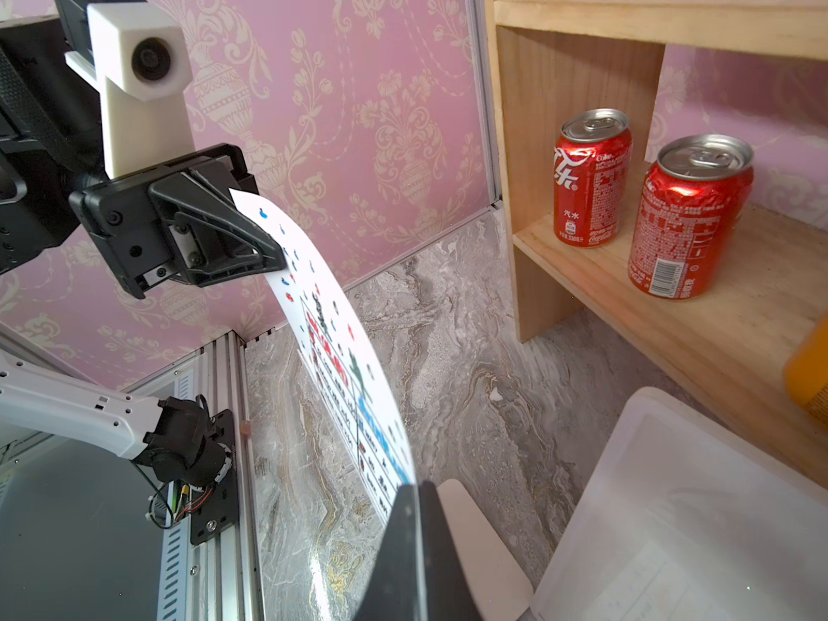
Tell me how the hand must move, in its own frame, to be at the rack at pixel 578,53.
0.155 m to the right, 0.140 m up and 0.335 m forward
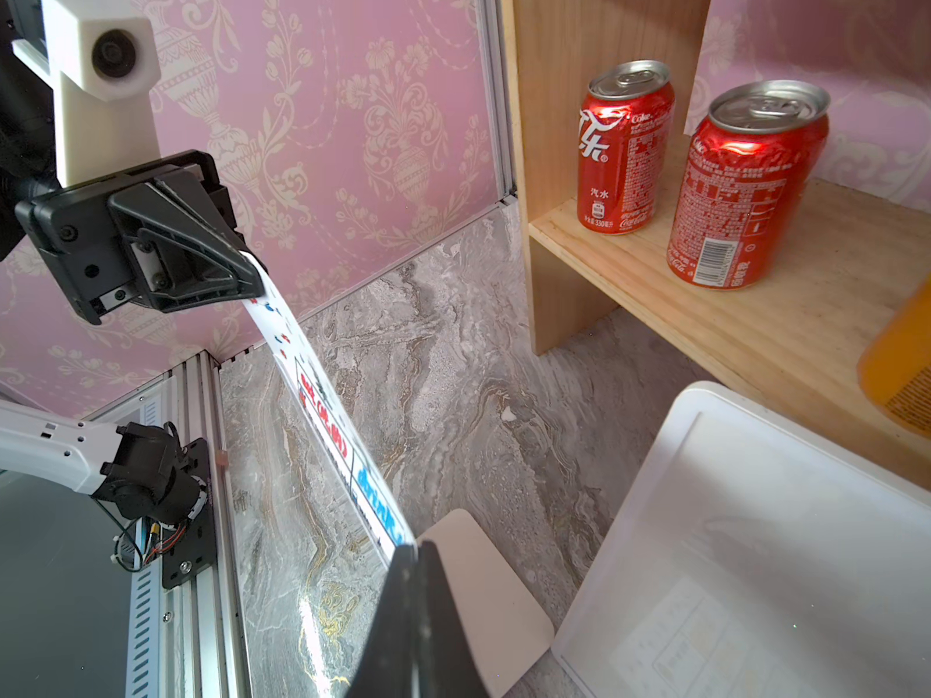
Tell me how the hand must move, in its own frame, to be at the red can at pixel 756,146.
0.191 m to the right, 0.082 m up and 0.179 m forward
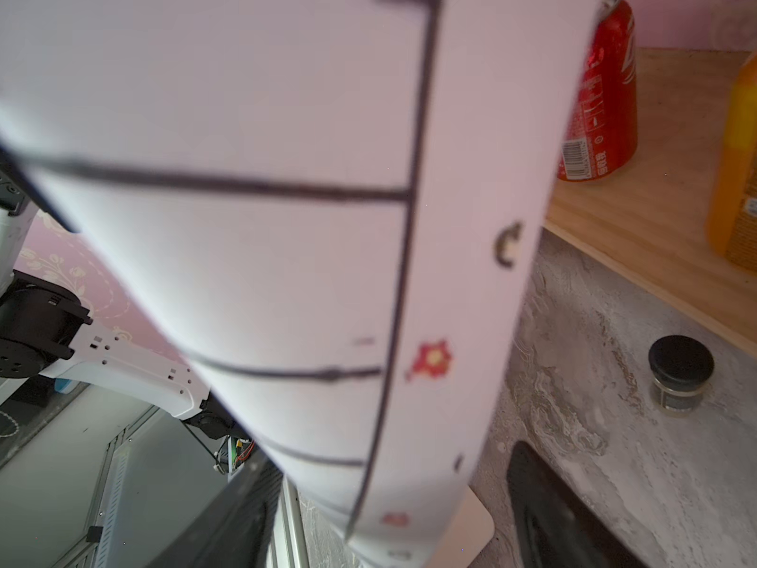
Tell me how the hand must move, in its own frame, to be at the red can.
0.152 m to the right, 0.068 m up and 0.191 m forward
